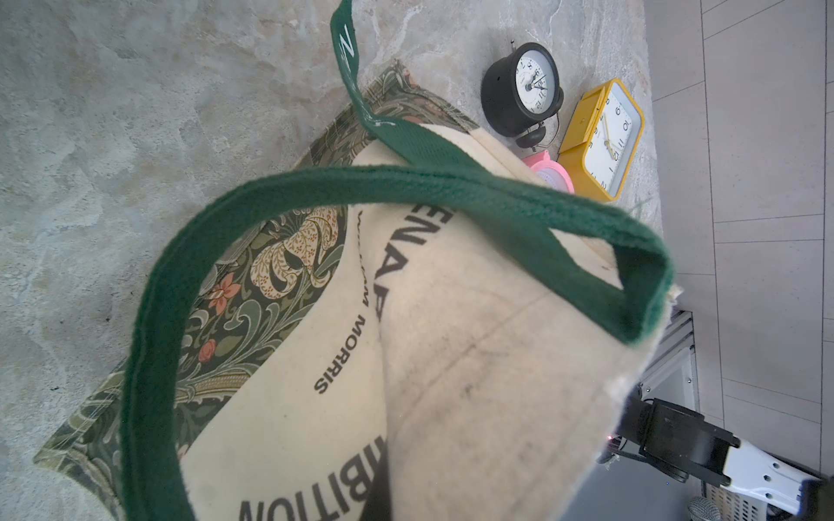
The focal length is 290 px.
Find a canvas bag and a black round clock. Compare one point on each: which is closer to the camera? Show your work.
Canvas bag: pixel (557, 324), depth ≈ 6.9 cm
Black round clock: pixel (522, 94), depth ≈ 36.9 cm
Depths: 6.9 < 36.9
Closer: canvas bag
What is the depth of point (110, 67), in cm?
22.2
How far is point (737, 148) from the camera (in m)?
0.532
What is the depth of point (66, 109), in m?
0.213
